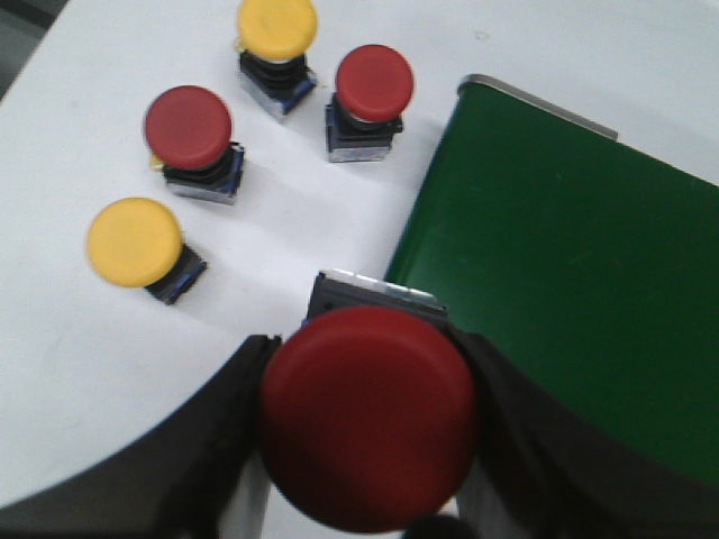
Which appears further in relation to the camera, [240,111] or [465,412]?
[240,111]

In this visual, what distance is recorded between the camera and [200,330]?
0.301 meters

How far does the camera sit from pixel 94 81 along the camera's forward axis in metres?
0.320

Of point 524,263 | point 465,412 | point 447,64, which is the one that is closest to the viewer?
point 465,412

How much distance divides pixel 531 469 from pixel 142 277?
19.4 cm

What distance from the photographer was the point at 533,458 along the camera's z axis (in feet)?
0.250

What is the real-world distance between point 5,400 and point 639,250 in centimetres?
32.5

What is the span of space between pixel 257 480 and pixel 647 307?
222 millimetres

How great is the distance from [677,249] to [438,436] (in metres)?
0.226

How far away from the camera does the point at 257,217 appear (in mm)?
316

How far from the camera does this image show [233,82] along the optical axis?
1.084 feet

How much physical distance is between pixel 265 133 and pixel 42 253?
13.8 cm

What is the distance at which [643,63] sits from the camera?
0.367 meters

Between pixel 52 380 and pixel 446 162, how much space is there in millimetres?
230

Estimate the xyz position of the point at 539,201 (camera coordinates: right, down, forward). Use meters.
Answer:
(0.086, -0.021, 0.265)

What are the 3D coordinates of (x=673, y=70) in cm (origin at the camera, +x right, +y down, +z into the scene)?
(20.8, -11.6, 36.9)

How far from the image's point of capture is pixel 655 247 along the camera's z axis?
26.8 cm

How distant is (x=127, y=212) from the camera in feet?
0.769

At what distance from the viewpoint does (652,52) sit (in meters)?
0.370

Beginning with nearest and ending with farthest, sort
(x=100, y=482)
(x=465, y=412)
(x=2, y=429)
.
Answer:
(x=100, y=482)
(x=465, y=412)
(x=2, y=429)

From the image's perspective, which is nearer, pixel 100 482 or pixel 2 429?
pixel 100 482

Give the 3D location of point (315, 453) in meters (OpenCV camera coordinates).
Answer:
(-0.008, 0.035, 0.094)

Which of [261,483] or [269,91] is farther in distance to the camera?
[269,91]
